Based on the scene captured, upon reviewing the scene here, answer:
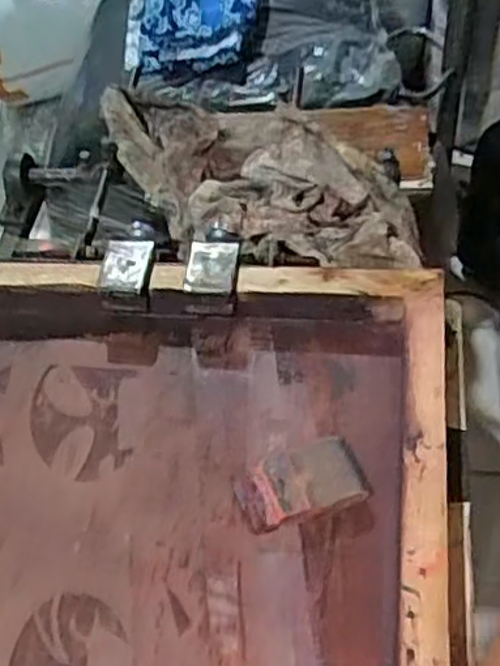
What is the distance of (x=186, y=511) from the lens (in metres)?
0.691

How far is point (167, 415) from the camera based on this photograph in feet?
2.506

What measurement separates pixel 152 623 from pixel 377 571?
20.1 centimetres

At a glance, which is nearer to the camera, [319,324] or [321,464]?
[321,464]

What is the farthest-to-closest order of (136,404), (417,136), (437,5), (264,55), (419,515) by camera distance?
1. (437,5)
2. (264,55)
3. (417,136)
4. (136,404)
5. (419,515)

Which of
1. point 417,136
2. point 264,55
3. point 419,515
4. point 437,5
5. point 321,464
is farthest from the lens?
point 437,5

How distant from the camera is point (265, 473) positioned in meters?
0.690

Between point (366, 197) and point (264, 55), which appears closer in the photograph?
point (366, 197)

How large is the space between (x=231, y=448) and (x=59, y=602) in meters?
0.213

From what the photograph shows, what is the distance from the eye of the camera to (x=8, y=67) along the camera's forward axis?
212.5 centimetres

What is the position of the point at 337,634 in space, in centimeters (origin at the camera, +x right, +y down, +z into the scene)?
(7.3, 25.2, 62.1)

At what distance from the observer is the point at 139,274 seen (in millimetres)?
830

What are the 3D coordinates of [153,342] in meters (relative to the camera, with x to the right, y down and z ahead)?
(-0.105, 0.014, 0.838)

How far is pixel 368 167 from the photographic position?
3.154 feet

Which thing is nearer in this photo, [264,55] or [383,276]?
[383,276]

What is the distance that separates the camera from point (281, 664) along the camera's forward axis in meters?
0.599

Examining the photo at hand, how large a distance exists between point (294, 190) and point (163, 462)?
349 millimetres

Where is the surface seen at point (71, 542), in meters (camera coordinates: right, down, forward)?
(-0.159, 0.187, 0.661)

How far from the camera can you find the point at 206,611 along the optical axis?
2.030ft

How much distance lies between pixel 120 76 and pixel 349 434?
1.222 m

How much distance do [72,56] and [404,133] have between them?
1072 mm

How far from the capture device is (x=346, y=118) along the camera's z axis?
1402 mm

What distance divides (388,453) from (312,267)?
0.233m
